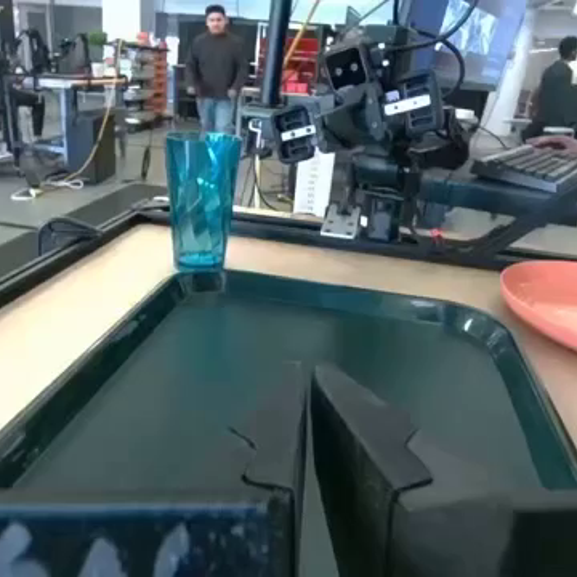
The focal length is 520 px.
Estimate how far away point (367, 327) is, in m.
0.530
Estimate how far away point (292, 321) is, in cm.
53.0
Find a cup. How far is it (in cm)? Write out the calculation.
Location: (201, 157)
Endpoints: (170, 201), (231, 201)
Span in pixels = 231 - 170 = 61 px
Actual span ≈ 7.6 cm
Distance from the camera = focal length × actual span / span in pixels = 520 × 7.6 / 61 = 64.8 cm
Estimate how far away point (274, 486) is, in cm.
5.9
